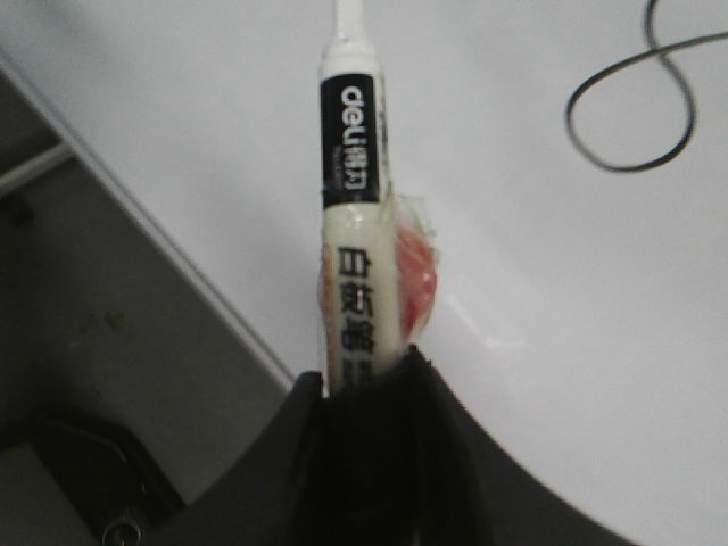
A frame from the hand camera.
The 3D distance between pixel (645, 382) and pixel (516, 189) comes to 0.102 m.
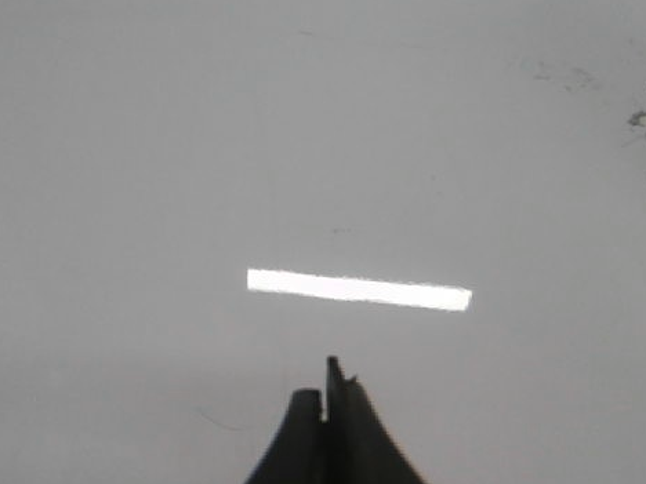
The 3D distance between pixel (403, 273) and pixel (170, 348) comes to 0.118 m.
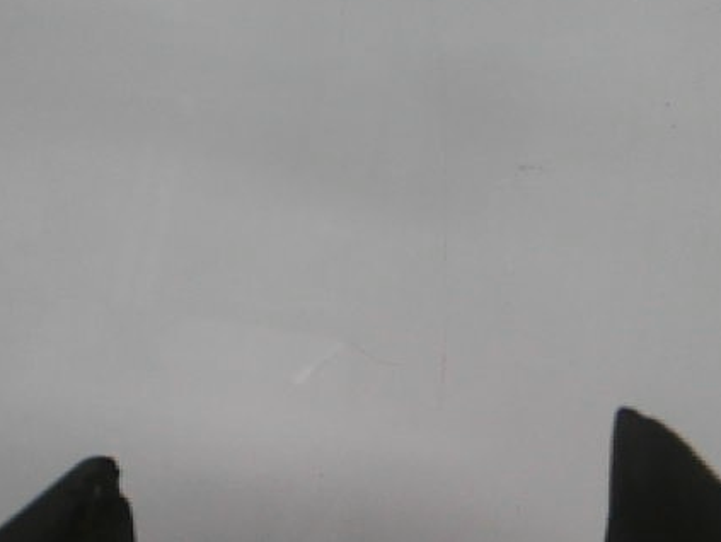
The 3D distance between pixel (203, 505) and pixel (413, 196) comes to 0.196 m.
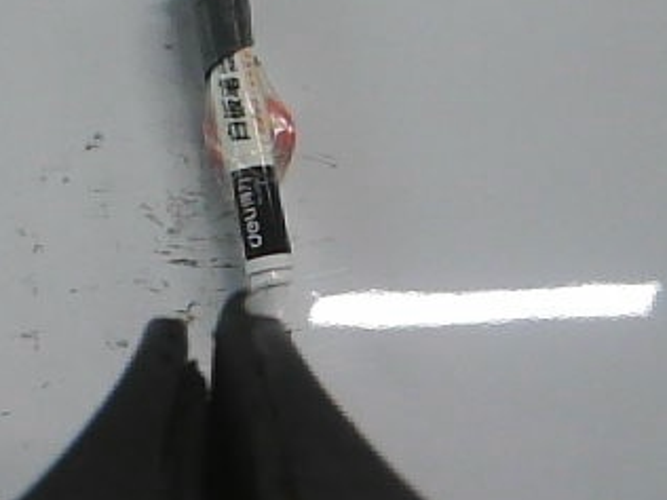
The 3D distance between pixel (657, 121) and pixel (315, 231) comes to 0.119 m.
